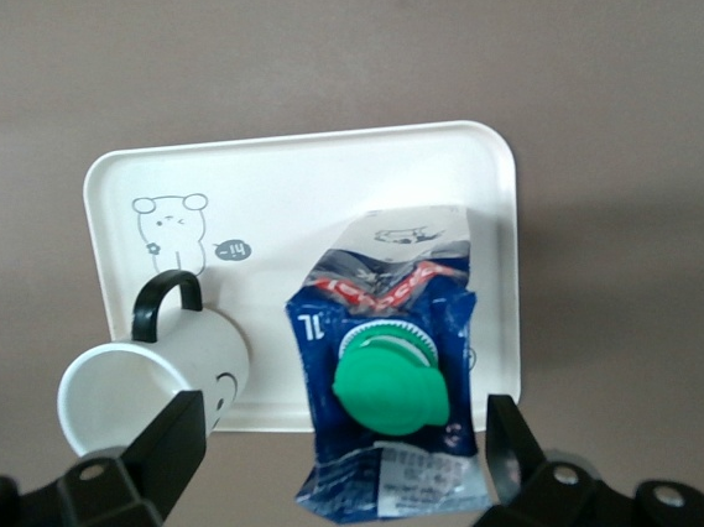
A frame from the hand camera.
Q: How deep is the cup at <115, 387> relative to the fingertips, in the gripper's pointing direction, in cm?
A: 16.2
Q: Next target the tray at <250, 210>: what gripper-frame move gets the fingertips there, in cm?
A: 8.2 left; 5.3 up; 19.1 forward
Q: Tell me the sideways offset of the cup at <115, 387> relative to the end effector. (in cm)
A: 17.3 left
